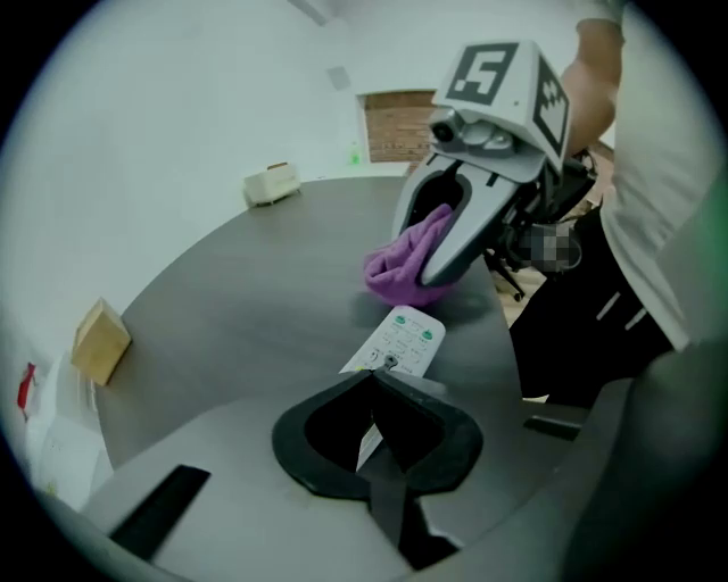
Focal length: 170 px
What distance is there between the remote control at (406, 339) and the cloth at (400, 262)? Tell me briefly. Approximately 61 millimeters.
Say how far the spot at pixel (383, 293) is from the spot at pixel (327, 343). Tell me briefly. About 73 millimeters, straight-line.
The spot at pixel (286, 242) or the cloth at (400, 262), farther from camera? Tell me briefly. I'd go with the spot at pixel (286, 242).
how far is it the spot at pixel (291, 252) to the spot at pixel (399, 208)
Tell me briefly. Looks like 209 millimeters.
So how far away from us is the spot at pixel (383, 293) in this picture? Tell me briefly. Roughly 133 millimeters.
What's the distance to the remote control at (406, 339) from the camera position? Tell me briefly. I'd say 132 millimeters.
